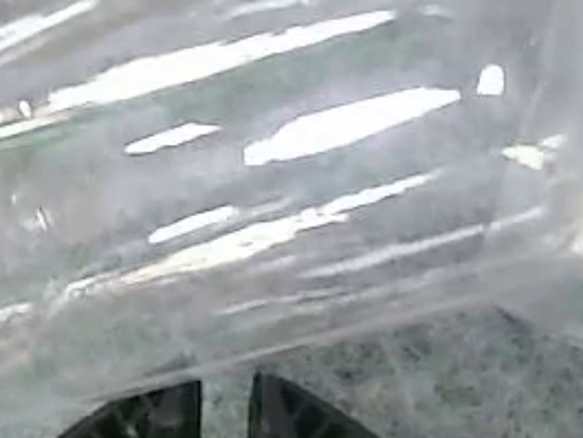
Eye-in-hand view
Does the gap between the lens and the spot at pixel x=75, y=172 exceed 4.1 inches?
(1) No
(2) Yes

(2)

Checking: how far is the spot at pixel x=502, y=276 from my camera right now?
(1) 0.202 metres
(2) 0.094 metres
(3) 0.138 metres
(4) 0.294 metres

(3)

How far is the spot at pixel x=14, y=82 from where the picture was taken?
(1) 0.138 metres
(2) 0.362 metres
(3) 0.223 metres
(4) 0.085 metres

(1)

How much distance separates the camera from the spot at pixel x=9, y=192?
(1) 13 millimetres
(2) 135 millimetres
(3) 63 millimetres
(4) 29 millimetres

(2)

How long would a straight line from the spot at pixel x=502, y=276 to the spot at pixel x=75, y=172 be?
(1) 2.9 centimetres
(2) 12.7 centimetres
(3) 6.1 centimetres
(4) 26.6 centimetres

(3)

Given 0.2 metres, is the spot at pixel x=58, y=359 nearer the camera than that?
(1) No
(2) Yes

(2)

